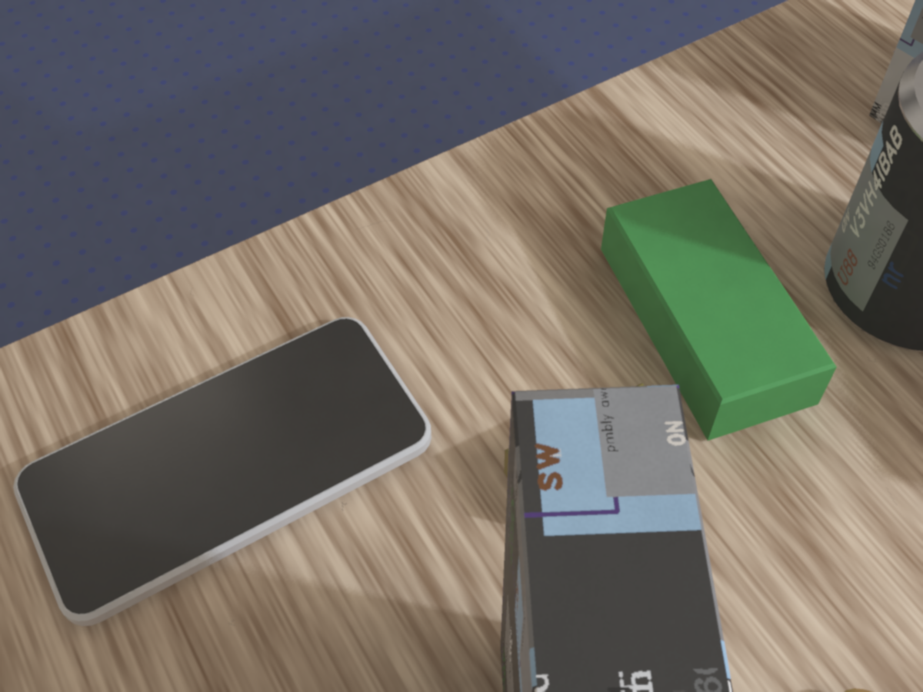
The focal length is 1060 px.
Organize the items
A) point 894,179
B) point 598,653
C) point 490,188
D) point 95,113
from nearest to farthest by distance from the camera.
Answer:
point 598,653, point 894,179, point 490,188, point 95,113

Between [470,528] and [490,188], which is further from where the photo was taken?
[490,188]

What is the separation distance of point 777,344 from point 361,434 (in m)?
0.17

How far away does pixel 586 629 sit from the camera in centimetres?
20.6

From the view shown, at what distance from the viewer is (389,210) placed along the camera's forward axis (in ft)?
1.63

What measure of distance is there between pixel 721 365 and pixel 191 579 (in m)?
0.22

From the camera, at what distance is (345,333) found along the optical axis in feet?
1.47

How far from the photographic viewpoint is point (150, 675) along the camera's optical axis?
0.38 metres

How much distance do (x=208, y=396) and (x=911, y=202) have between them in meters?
0.28

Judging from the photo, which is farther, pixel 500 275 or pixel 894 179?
pixel 500 275

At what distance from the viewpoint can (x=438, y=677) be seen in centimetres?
37.3

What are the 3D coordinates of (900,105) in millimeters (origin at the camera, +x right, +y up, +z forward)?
(157, 86, 381)

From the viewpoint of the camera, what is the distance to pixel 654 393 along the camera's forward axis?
23.6 centimetres

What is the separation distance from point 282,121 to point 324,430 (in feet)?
3.43

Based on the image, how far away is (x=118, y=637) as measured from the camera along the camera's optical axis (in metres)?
0.38

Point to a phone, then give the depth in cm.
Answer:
[216,467], 41.2 cm

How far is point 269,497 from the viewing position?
0.40m

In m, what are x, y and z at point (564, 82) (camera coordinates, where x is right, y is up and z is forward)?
(0.138, 0.354, 1.429)
